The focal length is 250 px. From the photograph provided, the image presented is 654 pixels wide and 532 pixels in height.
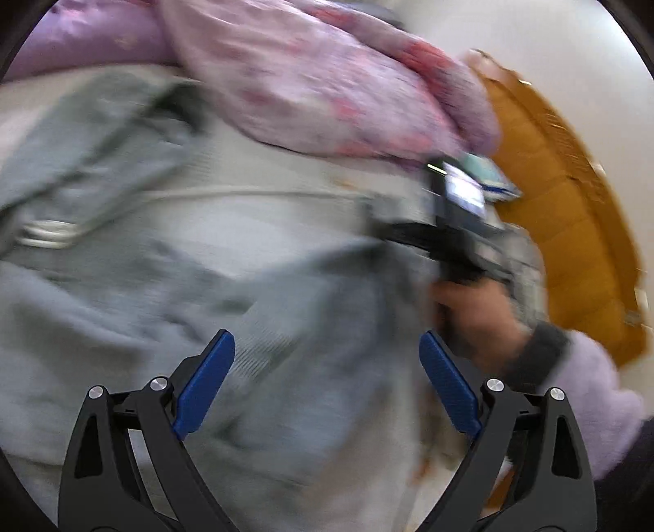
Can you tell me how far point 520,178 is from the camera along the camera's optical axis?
74.5cm

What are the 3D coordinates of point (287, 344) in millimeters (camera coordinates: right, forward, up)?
(-30, 184, -62)

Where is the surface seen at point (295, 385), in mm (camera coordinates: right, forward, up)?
(-24, 171, -91)

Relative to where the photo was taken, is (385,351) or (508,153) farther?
(508,153)

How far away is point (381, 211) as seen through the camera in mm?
351

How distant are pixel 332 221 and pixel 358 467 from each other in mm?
253

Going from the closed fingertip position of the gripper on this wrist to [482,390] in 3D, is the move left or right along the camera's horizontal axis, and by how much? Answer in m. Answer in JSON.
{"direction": "right", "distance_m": 0.051}

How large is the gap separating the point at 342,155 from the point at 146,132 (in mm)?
274

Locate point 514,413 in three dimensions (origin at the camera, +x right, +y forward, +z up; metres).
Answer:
(0.056, 0.049, -0.045)

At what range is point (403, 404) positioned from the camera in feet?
0.71

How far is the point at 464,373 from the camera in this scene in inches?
2.89

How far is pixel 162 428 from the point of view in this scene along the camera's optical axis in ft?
0.15

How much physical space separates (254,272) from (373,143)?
0.917 feet

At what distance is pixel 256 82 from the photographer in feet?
0.75

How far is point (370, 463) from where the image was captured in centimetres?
16.8

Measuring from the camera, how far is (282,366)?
0.566 ft

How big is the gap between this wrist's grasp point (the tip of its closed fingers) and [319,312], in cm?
8.4

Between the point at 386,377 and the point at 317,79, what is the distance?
358 millimetres

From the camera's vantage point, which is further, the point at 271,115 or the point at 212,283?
the point at 271,115

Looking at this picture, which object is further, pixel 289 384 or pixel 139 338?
pixel 289 384

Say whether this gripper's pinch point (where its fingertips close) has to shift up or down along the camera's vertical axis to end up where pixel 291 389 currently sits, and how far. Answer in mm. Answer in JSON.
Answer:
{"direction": "down", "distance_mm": 58}

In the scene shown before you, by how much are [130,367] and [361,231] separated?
0.27 meters

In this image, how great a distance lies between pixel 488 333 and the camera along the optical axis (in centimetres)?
16.8

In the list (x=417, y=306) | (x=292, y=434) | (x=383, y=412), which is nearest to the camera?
(x=292, y=434)

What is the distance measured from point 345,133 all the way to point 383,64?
7.10 inches

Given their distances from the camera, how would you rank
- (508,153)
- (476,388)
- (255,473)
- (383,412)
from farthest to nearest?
(508,153), (383,412), (255,473), (476,388)

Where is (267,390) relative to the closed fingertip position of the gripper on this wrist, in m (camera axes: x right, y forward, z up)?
(-0.042, 0.027, -0.055)
